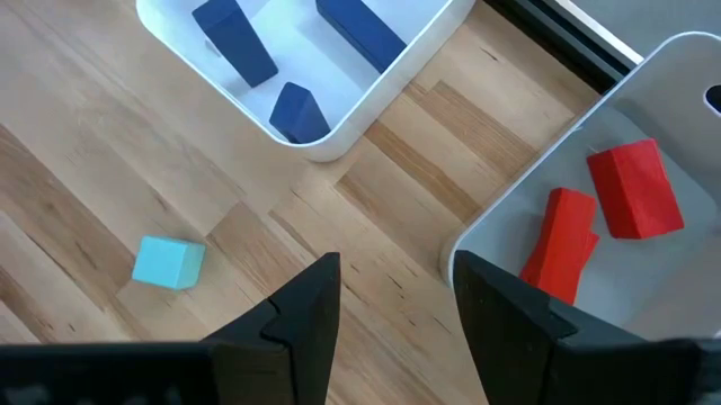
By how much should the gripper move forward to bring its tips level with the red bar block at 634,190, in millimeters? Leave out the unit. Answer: 124
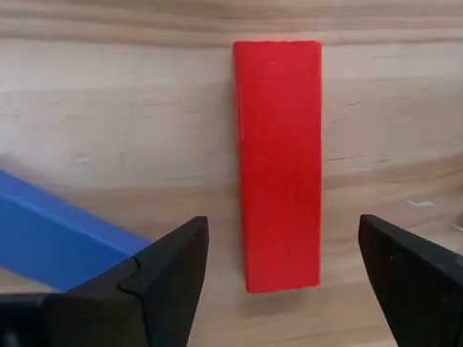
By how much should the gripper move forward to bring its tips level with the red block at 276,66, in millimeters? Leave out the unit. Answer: 13
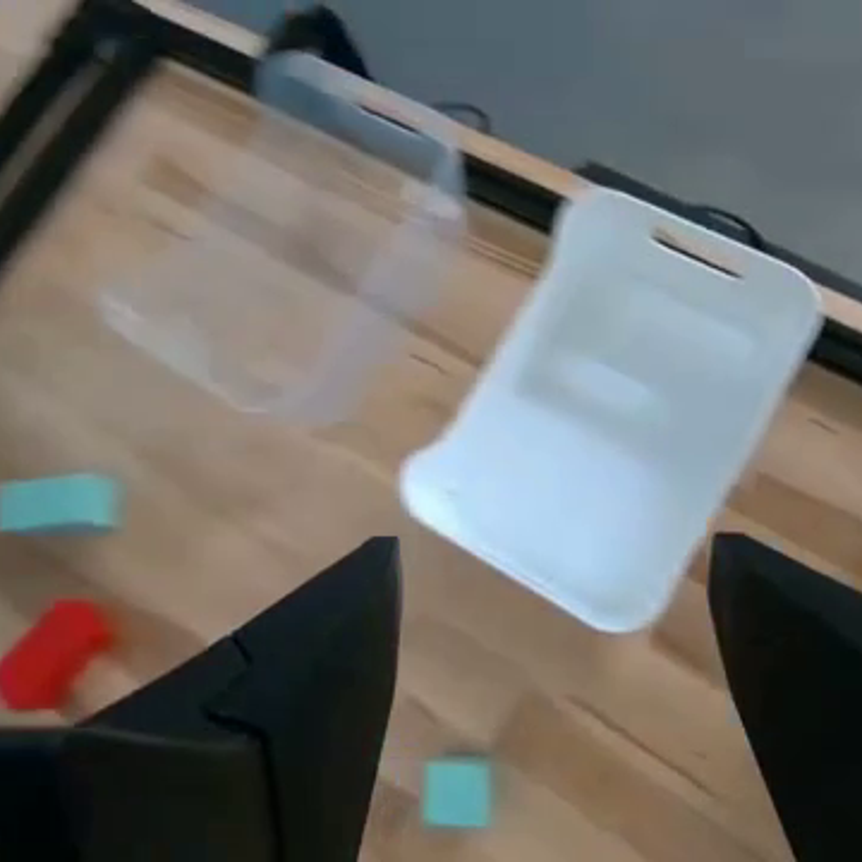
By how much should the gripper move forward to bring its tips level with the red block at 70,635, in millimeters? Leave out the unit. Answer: 278
